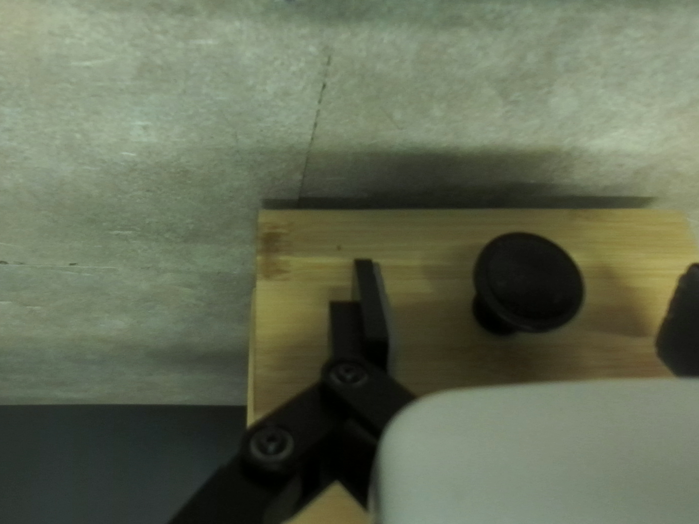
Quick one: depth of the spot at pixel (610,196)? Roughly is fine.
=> 21 centimetres
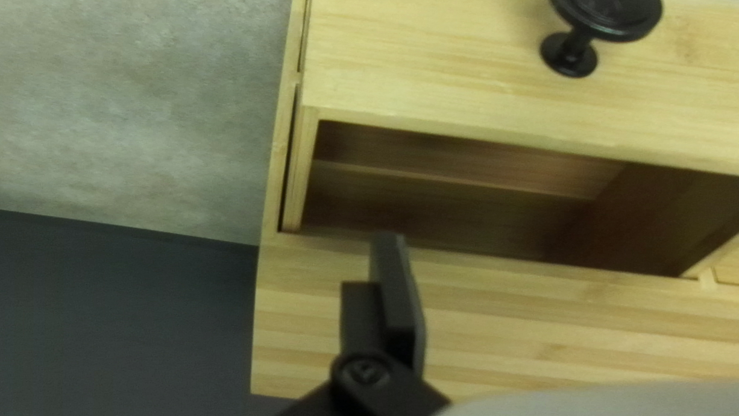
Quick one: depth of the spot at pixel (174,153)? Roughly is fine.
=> 46 centimetres
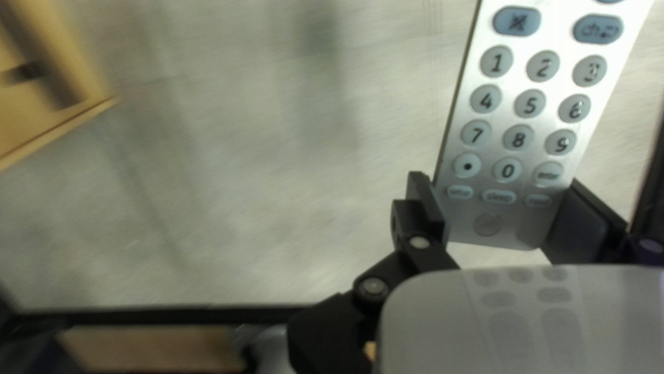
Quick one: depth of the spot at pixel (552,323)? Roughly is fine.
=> 7 centimetres
